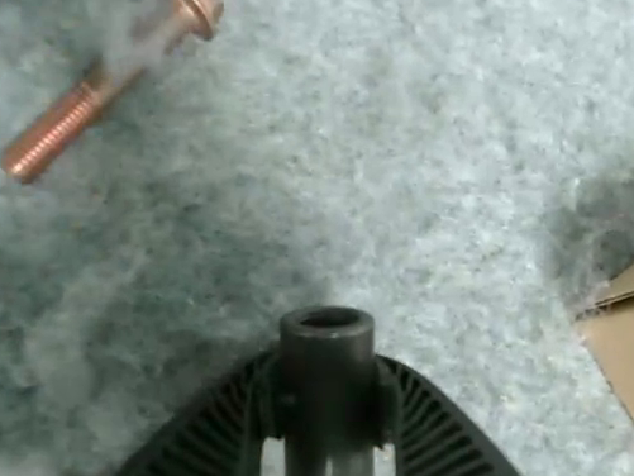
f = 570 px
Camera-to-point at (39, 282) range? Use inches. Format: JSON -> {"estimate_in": 5.6}
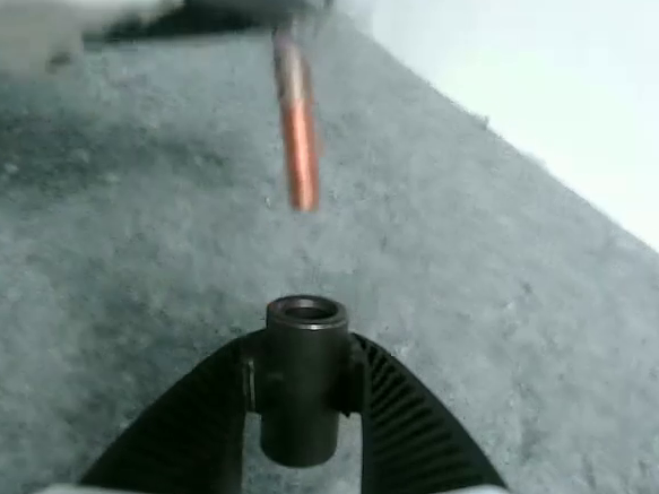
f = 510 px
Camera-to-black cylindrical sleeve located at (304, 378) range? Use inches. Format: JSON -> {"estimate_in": 4.3}
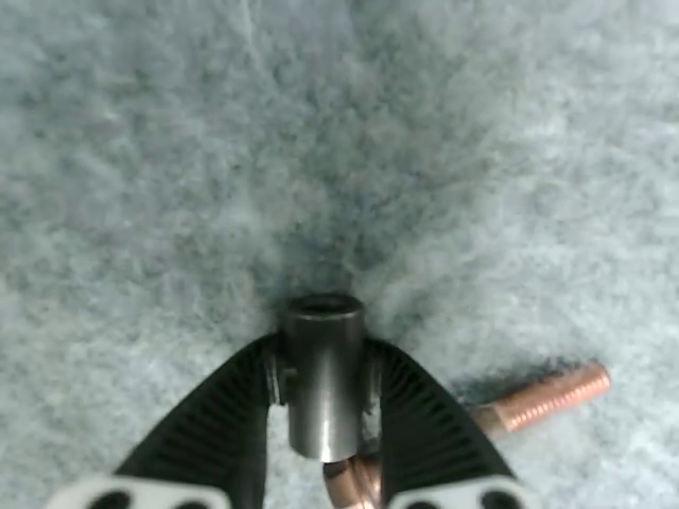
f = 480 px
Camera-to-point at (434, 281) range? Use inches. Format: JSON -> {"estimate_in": 4.4}
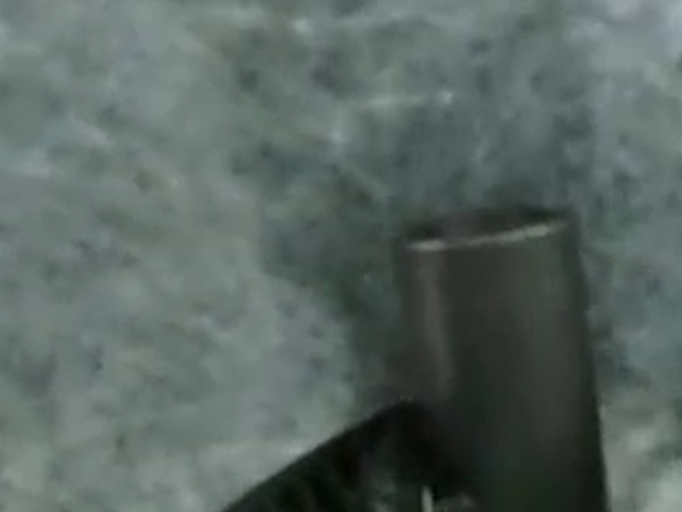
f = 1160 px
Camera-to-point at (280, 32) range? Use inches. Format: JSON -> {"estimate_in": 4.3}
